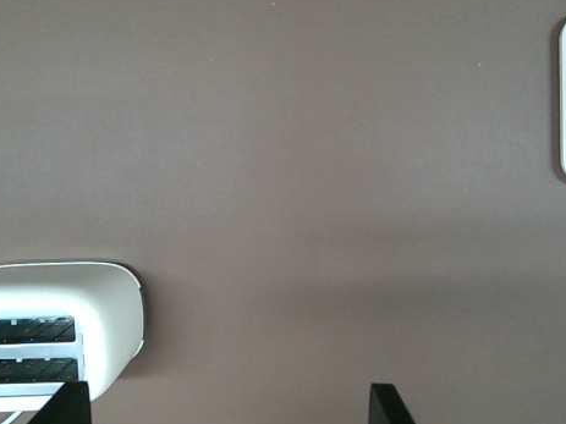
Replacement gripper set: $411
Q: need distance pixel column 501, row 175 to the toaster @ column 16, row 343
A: About 61.6 cm
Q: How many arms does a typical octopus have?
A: Eight
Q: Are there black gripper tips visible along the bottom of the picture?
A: Yes, two of them
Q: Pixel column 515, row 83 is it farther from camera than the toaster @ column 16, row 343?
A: Yes
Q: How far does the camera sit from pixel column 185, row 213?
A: About 61.4 cm
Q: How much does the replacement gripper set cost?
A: $411
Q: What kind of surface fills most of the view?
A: A plain grayish-brown surface
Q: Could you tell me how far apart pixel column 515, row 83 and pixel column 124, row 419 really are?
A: About 68.6 cm
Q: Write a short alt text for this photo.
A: A white appliance with dark slots sits at the left edge of a mostly bare, plain surface.
